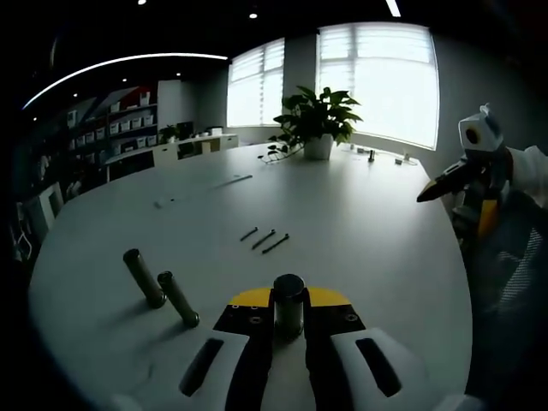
Comparing how far point x=169, y=127 and point x=248, y=306 are from the camera, the farther is point x=169, y=127.
Point x=248, y=306 and point x=184, y=236 sit about 220mm from each other.
Relative to the camera, point x=205, y=205 sits at a depth of 356mm.
The distance from the camera to point x=412, y=145 is 1774mm.
Looking through the camera, point x=184, y=236 is about 253mm away.
From where the picture was taken, point x=420, y=88 is about 1397mm away.
